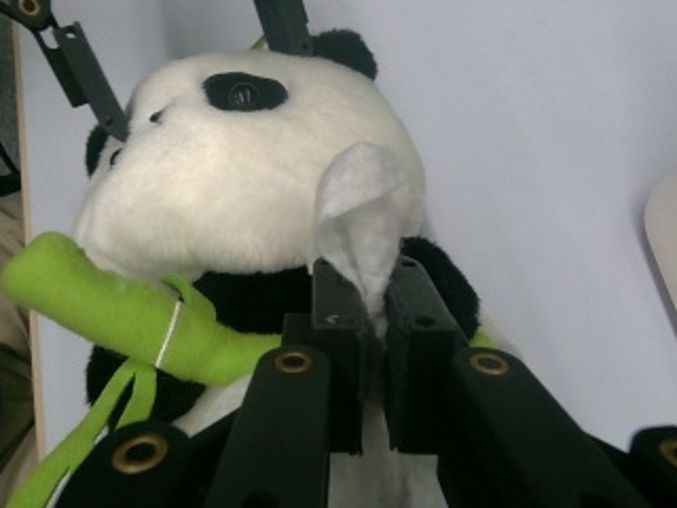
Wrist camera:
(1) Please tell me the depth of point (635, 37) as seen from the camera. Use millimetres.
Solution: Approximately 303 millimetres.
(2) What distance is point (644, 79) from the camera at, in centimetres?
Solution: Approximately 29.1 centimetres.
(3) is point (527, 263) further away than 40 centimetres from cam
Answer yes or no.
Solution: no
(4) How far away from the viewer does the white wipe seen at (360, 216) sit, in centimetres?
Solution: Roughly 9.6 centimetres from the viewpoint.
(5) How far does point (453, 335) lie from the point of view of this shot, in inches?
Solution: 2.9 inches.
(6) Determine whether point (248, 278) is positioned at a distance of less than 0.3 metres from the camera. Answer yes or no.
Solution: yes
